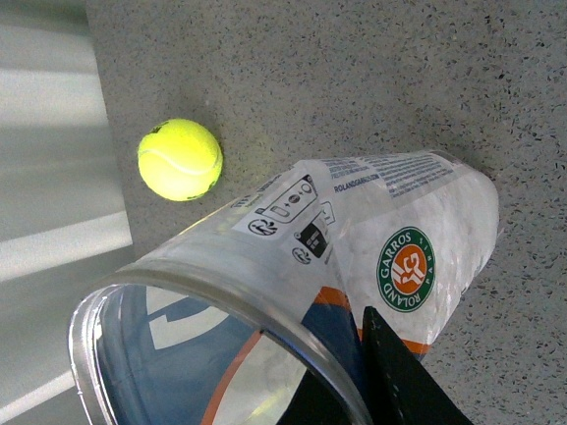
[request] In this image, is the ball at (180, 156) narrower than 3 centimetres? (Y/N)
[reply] N
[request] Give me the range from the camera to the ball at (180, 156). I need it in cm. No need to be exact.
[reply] 31 centimetres
